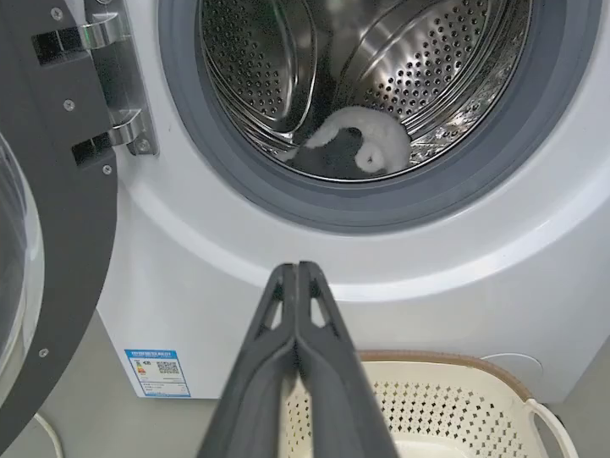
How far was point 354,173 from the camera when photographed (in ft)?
1.707

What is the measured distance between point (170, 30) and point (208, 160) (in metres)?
0.111

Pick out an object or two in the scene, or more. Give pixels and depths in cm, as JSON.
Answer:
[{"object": "drum", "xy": [425, 53], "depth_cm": 68.1}]

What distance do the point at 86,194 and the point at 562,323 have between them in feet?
1.654

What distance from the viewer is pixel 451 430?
21.18 inches

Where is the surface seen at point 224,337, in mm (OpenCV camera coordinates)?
(-101, 133, 499)

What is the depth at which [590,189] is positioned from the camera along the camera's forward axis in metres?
0.384

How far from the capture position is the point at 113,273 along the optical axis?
442 mm

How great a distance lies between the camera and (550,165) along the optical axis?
380mm

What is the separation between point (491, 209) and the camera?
0.409 metres

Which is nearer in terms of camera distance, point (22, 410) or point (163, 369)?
point (22, 410)

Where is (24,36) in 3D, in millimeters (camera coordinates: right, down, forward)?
(-173, -118, 248)

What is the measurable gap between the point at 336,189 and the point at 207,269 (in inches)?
6.60

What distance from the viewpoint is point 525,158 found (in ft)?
1.242

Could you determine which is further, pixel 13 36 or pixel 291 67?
pixel 291 67

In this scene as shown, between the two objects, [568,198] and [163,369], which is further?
[163,369]

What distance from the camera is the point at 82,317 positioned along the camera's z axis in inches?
13.42

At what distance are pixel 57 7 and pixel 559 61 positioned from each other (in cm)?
36.4
